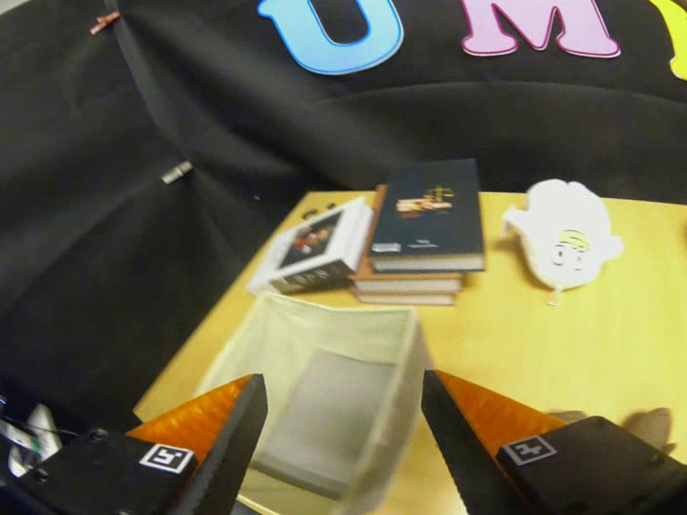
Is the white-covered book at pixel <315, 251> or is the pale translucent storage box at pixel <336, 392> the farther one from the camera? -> the white-covered book
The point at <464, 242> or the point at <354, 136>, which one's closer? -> the point at <464, 242>
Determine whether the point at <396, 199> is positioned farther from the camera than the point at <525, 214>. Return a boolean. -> true
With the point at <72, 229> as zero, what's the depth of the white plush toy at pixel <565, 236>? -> -11.8 in
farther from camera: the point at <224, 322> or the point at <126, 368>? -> the point at <126, 368>
